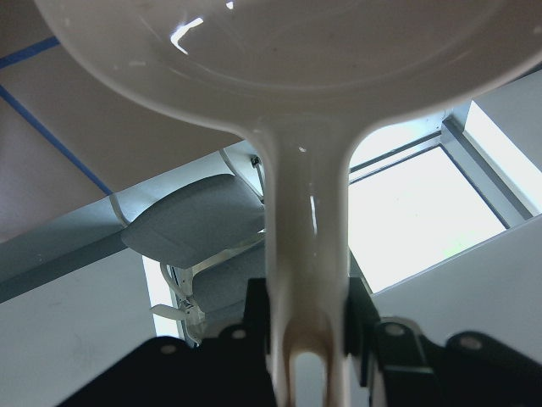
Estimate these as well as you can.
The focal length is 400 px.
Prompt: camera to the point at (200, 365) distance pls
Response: About 0.101 m.

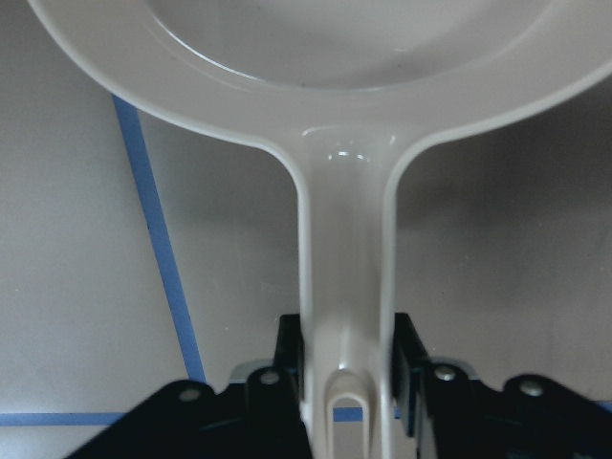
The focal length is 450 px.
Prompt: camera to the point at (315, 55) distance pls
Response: About 0.180 m.

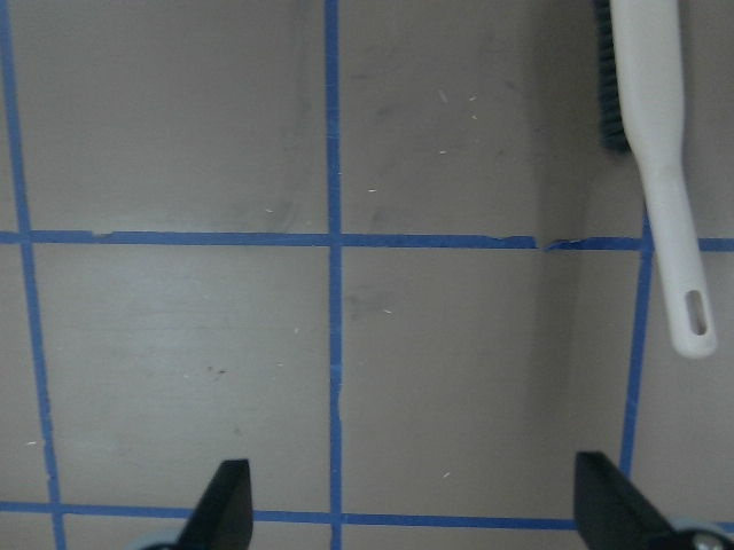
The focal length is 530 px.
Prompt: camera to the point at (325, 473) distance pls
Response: About 0.446 m.

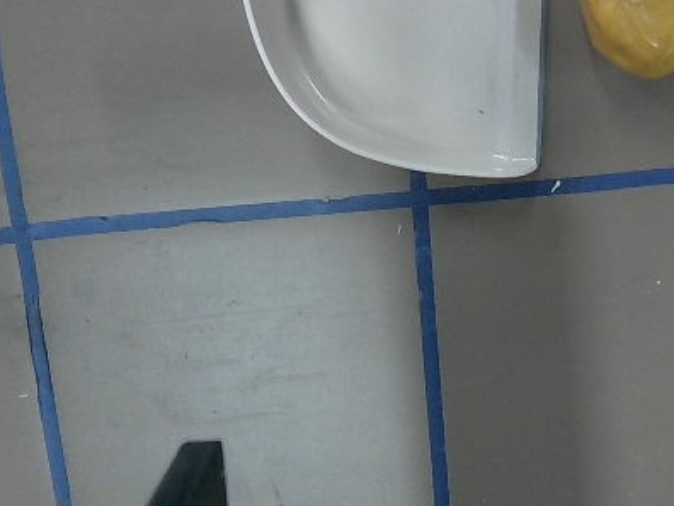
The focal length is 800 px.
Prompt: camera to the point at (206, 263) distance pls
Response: About 0.486 m.

